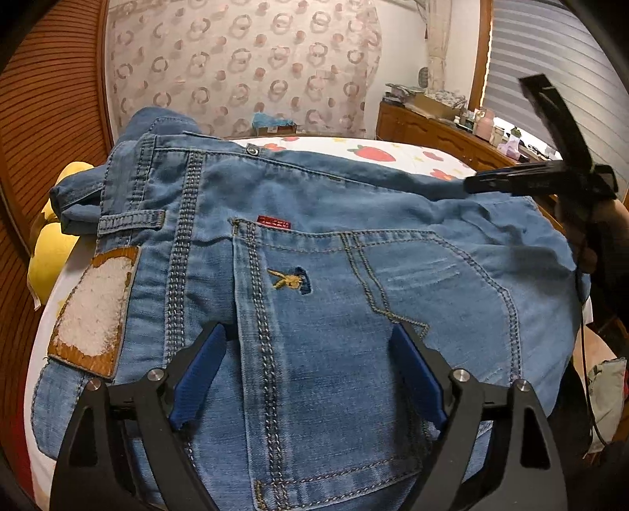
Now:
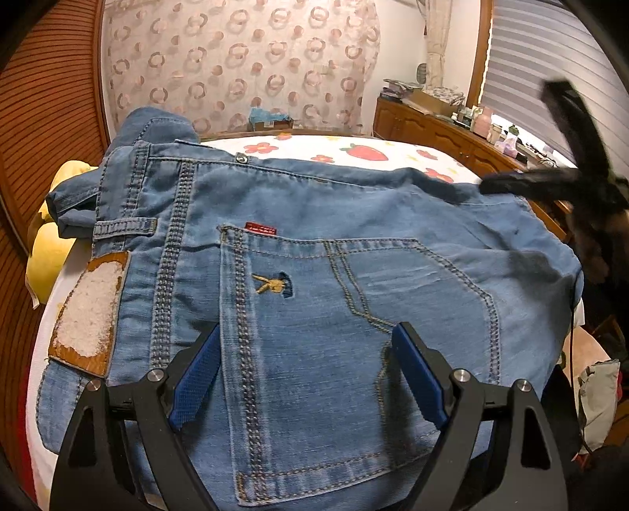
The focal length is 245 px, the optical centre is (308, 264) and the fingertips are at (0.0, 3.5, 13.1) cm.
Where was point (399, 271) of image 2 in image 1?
[418, 264]
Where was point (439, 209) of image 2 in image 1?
[449, 206]
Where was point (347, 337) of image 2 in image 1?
[367, 336]
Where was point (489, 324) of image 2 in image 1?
[508, 318]
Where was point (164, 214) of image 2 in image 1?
[172, 207]
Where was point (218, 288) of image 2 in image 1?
[232, 284]
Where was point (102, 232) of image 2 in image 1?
[107, 226]
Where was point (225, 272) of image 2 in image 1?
[239, 266]
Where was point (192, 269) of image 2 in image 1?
[203, 265]
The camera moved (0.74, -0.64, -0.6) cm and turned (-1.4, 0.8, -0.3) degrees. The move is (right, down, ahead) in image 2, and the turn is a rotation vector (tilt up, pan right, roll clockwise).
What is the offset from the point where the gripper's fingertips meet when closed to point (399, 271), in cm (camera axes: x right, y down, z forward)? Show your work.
Match in image 1: (418, 264)
Lens distortion: too large to triangulate
Depth ~ 14.2 cm
Right of the camera ~ 5.6 cm
Down from the camera ~ 0.4 cm
From the fingertips = (right, down, depth) - fingertips = (5.6, 0.4, 14.2) - (0.0, 3.5, 13.1) = (5.6, -3.1, 1.1) cm
Between the fingers? no
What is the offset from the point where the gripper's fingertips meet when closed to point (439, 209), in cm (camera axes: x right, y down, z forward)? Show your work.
Match in image 1: (449, 206)
Lens distortion: too large to triangulate
Depth ~ 21.5 cm
Right of the camera ~ 13.1 cm
Down from the camera ~ -5.6 cm
From the fingertips = (right, down, depth) - fingertips = (13.1, -5.6, 21.5) - (0.0, 3.5, 13.1) = (13.1, -9.1, 8.4) cm
Between the fingers? no
